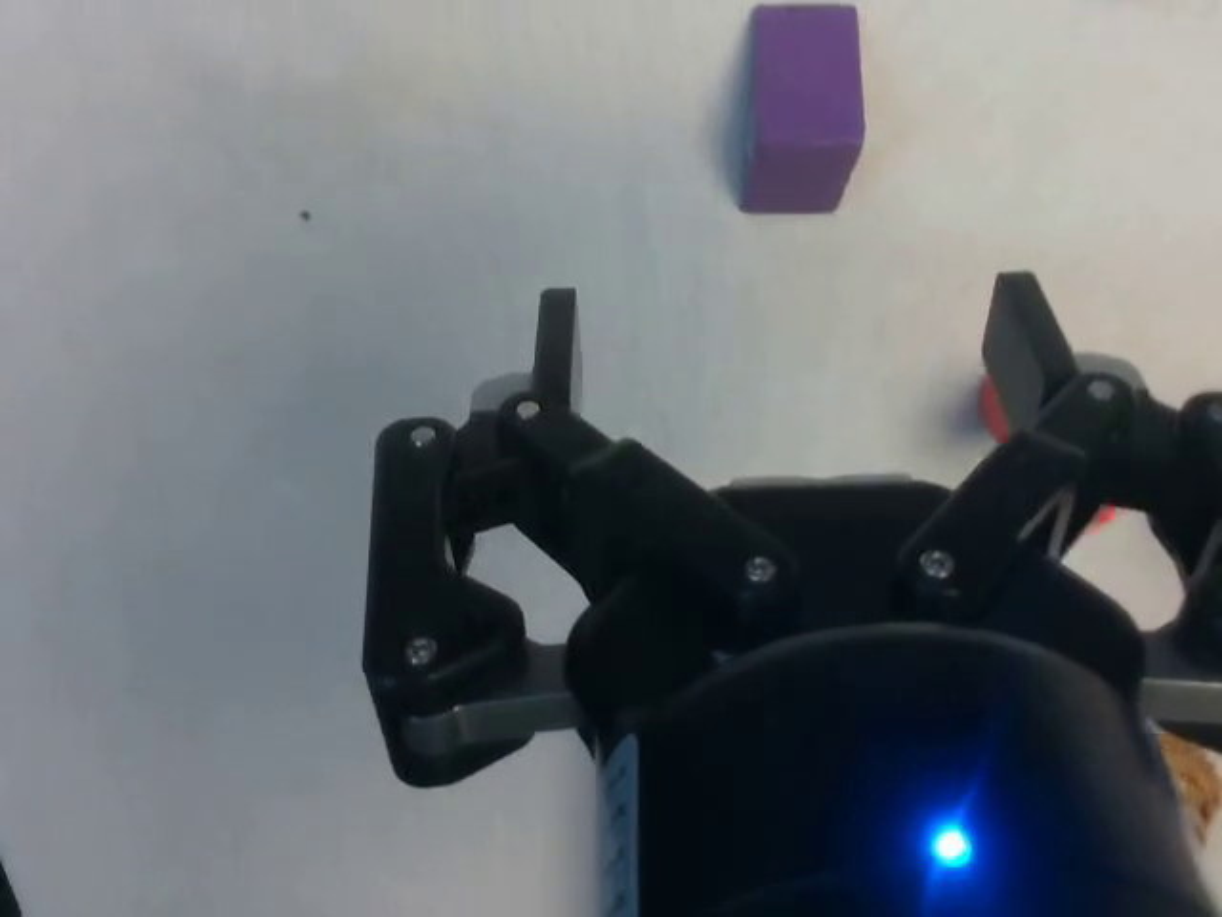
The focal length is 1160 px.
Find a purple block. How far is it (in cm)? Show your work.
Position in the image: (808, 109)
Endpoints: (751, 106), (864, 113)
Size in pixels = sqrt((864 - 751)**2 + (113 - 106)**2) = 113 px
Actual size ~ 2.9 cm
Depth = focal length * actual size / size in pixels = 1160 * 2.9 / 113 = 29.8 cm
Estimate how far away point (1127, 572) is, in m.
0.424
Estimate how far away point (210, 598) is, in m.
0.432
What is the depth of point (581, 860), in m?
0.508
